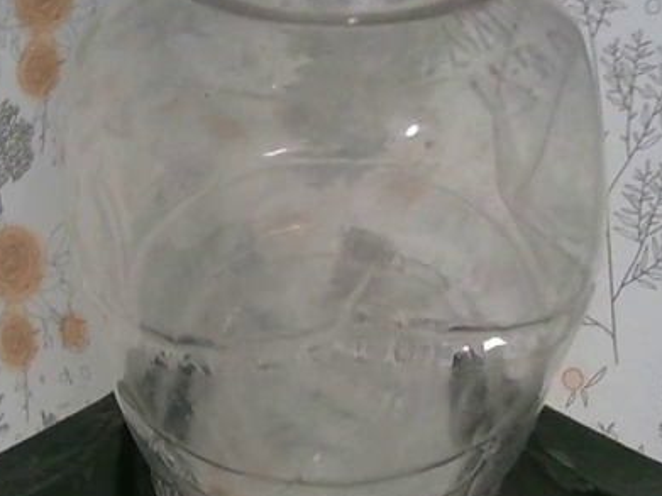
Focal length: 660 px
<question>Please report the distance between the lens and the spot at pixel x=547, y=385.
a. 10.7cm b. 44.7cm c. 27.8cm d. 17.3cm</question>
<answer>c.</answer>
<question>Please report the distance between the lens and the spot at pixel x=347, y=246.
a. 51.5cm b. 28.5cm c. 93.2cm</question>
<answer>b.</answer>
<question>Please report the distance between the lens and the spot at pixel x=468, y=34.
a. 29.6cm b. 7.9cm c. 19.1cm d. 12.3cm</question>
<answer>a.</answer>
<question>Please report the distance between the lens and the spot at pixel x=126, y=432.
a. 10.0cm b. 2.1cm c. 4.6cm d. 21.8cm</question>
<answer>a.</answer>
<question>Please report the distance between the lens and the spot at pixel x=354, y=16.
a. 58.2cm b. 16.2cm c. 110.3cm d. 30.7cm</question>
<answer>d.</answer>
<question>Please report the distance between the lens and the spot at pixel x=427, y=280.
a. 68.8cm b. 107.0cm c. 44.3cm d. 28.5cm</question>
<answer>d.</answer>
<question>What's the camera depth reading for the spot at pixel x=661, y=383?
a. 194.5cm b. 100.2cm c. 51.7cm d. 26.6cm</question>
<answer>d.</answer>
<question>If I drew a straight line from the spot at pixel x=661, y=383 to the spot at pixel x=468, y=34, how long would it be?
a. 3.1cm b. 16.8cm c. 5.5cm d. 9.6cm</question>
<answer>b.</answer>
